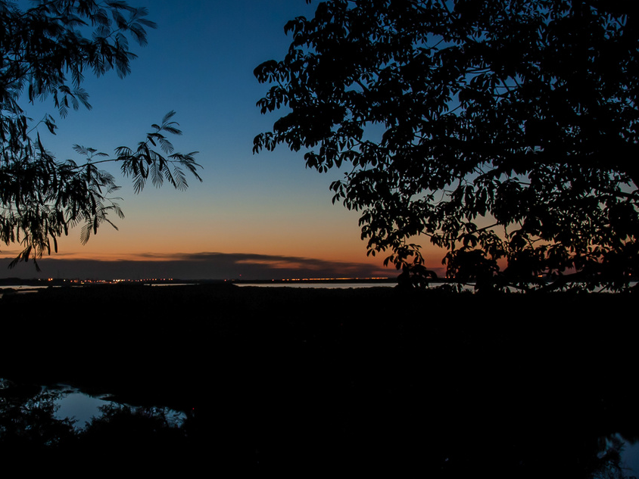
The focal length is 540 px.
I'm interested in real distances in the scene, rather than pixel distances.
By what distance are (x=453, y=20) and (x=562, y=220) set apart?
10.2 feet

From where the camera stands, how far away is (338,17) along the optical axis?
8034mm

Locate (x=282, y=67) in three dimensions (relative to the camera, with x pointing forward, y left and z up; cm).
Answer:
(802, 62, 248)

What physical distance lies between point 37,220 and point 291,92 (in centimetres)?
402

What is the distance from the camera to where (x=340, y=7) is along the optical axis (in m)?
8.05

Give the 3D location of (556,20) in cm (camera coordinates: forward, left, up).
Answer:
(804, -296, 284)

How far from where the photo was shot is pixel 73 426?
8832 mm

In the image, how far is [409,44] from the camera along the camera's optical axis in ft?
26.6

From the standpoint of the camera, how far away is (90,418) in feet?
36.8

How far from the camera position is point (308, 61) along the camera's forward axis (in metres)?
7.95

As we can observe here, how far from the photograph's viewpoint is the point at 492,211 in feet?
25.0

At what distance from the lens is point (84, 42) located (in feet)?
23.3

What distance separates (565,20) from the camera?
7.74m

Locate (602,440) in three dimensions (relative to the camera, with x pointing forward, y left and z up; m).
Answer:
(7.35, -3.38, -2.53)
